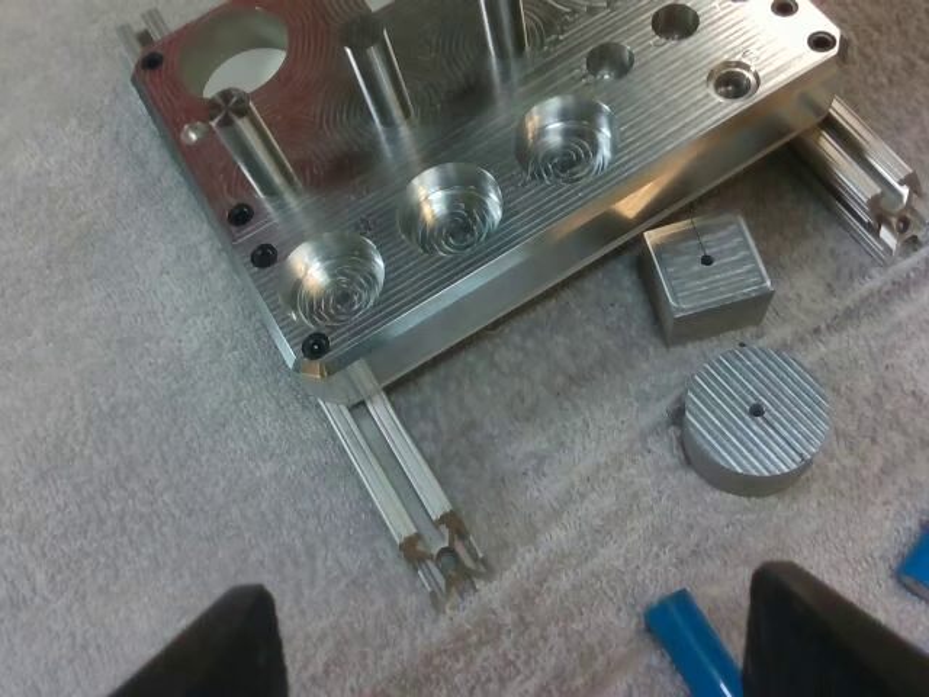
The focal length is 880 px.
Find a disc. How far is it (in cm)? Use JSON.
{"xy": [755, 421], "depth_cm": 31.6}
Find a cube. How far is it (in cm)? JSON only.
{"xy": [707, 278], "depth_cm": 33.9}
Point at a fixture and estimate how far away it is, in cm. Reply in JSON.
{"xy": [479, 311], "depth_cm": 34.1}
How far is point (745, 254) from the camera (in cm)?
34.1
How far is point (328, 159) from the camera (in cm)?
35.2
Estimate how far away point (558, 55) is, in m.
0.355
